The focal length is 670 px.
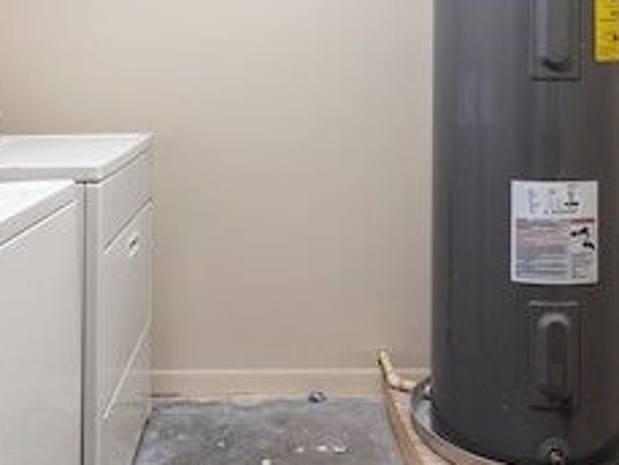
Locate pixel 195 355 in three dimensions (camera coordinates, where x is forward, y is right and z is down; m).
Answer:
(2.42, -0.38, 0.39)

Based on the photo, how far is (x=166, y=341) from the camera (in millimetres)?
2415

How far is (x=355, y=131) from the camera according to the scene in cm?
226

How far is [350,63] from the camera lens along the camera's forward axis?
2.20 meters

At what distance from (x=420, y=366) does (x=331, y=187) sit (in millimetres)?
677

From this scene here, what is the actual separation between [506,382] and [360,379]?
75 centimetres

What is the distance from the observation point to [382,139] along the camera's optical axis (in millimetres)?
2258

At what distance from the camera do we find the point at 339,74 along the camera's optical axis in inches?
87.1

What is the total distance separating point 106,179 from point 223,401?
1.12m

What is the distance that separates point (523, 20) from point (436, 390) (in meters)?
1.04

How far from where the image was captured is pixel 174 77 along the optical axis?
2.22 meters

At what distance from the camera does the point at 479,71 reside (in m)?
1.63

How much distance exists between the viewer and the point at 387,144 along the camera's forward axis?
2264mm

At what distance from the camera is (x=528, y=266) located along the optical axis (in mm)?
1662

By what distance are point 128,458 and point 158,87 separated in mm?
1108

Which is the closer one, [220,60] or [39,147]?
[39,147]

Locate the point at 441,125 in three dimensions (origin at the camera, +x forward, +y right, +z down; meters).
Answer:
(1.79, 0.36, -0.30)

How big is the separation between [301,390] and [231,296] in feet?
1.30

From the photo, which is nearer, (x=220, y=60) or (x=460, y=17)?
(x=460, y=17)

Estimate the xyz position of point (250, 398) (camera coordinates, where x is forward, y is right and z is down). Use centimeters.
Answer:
(240, -19, 52)

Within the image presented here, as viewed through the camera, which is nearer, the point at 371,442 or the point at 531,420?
the point at 531,420
